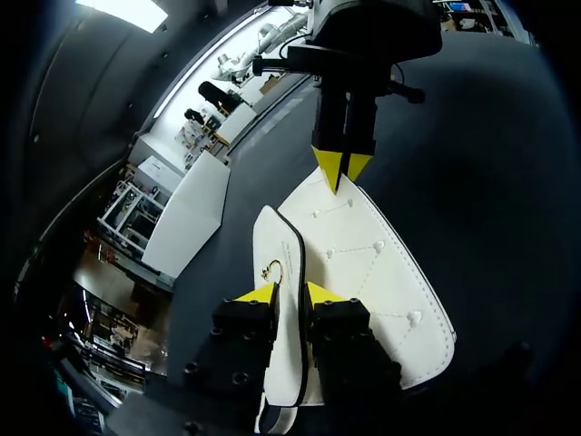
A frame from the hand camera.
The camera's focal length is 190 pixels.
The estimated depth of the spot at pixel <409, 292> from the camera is 77 mm.
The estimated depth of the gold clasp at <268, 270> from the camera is 164 mm.
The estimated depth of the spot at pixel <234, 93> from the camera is 4114 mm.
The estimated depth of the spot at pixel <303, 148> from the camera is 395 mm.
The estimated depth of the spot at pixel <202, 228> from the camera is 477 mm.
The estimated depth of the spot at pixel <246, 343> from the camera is 63 mm.
